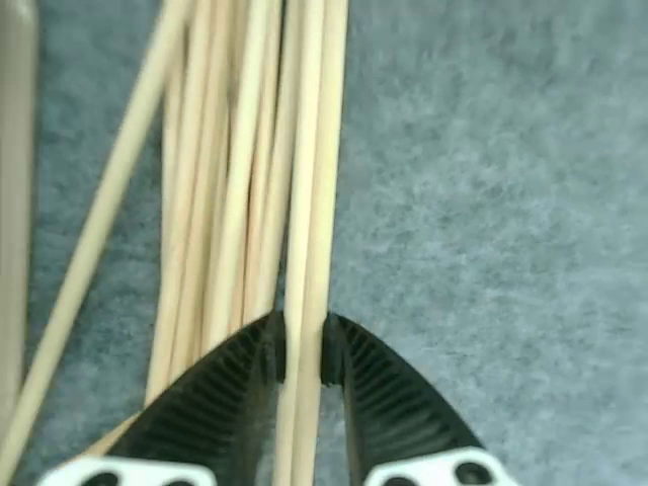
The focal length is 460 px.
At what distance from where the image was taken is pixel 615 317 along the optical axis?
0.465 ft

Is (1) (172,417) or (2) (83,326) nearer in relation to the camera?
(1) (172,417)

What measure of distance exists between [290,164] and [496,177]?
0.062 metres

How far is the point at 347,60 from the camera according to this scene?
5.27 inches

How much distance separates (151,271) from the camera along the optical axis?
5.39 inches

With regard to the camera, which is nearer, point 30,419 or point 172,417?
point 172,417

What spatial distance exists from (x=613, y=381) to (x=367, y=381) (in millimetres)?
91

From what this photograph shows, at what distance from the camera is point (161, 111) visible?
0.136 metres

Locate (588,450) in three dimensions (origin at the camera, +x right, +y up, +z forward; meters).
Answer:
(0.079, -0.065, 0.144)

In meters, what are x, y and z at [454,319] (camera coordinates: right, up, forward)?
(0.036, -0.023, 0.140)

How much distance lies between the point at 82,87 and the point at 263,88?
0.175 feet

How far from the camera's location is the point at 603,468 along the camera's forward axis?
144 millimetres

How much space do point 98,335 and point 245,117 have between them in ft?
0.257

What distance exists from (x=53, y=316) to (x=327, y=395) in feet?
0.270

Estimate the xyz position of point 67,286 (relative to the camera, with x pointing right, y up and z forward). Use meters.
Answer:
(-0.077, -0.012, 0.131)

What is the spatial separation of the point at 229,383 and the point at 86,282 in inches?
2.46

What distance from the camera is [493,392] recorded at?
142 millimetres

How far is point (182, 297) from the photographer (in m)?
0.133

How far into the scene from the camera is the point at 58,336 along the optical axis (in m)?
0.132

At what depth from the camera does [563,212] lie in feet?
0.456

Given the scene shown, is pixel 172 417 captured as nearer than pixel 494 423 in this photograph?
Yes
